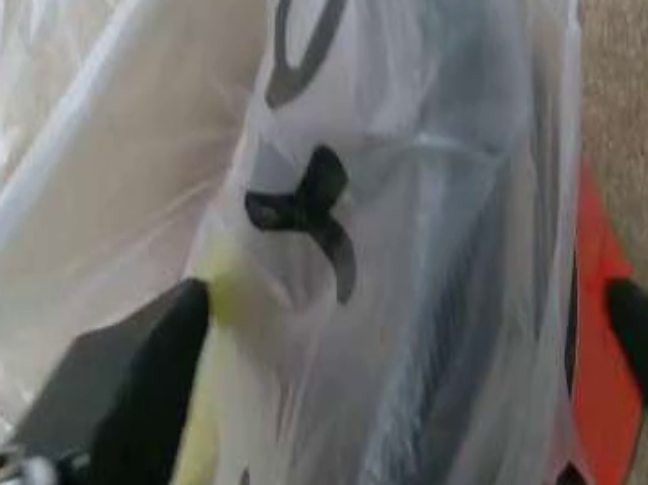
Operator: what is distance of the point at column 600, row 55 to the camera
Robot: 33.6 cm.
Operator: How long would a straight line from the point at column 627, row 210 to the point at column 645, row 243 be?
Robot: 1.6 cm.
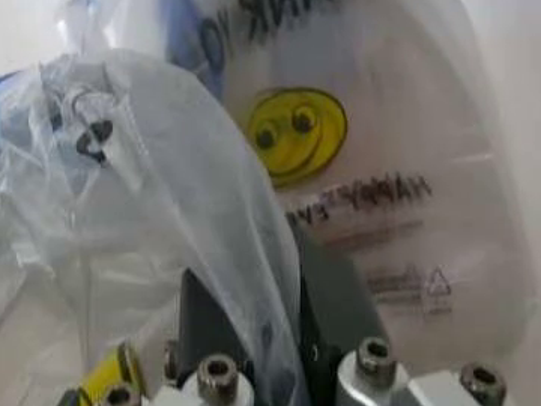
Operator: what is distance of the point at column 498, row 307 to the camera
Robot: 39.2 cm.
Operator: How long would a straight line from the point at column 281, row 98 to the point at column 125, row 95 be?
Robot: 29.9 cm.
